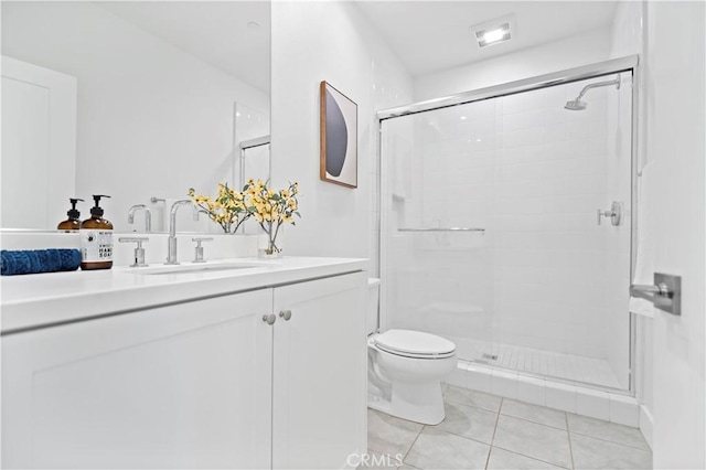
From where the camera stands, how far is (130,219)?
111 centimetres

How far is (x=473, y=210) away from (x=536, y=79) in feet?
3.25

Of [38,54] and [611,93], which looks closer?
[38,54]

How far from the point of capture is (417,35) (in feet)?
8.67

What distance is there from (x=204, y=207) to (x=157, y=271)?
39 centimetres

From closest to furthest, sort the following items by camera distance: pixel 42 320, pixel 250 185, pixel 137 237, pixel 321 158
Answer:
1. pixel 42 320
2. pixel 137 237
3. pixel 250 185
4. pixel 321 158

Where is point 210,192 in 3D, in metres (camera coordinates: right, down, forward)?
(-0.58, -0.17, 1.39)

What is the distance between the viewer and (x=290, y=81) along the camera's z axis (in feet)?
5.72

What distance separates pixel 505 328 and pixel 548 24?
89.2 inches

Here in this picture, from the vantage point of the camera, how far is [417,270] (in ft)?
9.14

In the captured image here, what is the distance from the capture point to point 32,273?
831 mm

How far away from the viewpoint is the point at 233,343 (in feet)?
2.61

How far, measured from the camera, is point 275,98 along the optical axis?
164cm

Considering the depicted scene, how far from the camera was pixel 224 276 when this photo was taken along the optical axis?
793 millimetres

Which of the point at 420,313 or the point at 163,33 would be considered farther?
the point at 420,313

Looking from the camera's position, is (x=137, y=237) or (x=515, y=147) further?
(x=515, y=147)

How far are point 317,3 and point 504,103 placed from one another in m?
1.58

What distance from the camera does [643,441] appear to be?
1623 millimetres

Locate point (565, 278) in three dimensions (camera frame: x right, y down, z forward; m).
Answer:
(1.57, 0.32, 2.56)

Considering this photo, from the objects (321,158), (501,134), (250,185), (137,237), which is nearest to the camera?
(137,237)

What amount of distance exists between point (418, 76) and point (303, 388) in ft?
10.0

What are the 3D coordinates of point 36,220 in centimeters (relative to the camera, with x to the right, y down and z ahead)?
(-82, -4, 90)

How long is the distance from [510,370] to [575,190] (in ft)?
4.52
